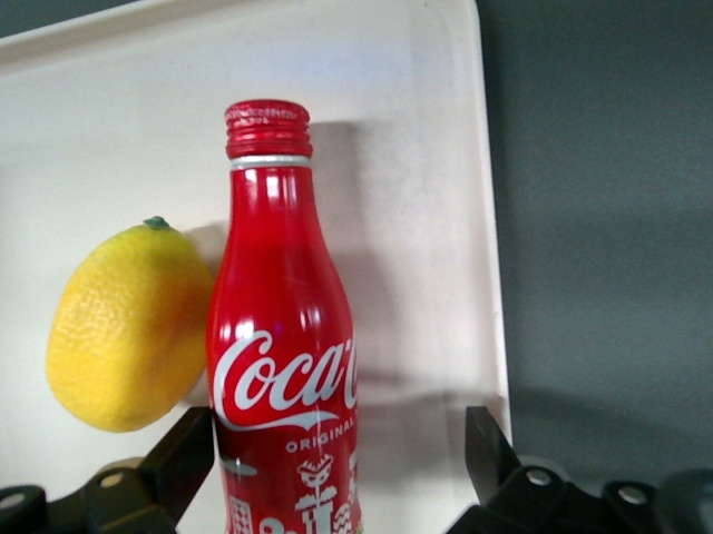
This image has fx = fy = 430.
The estimated width of the lemon near (125, 327) is 5.8cm.
Looking through the camera, the bottle near (284, 335) is about 12.6cm away.
The camera sees the lemon near (125, 327) at a depth of 14.3cm.
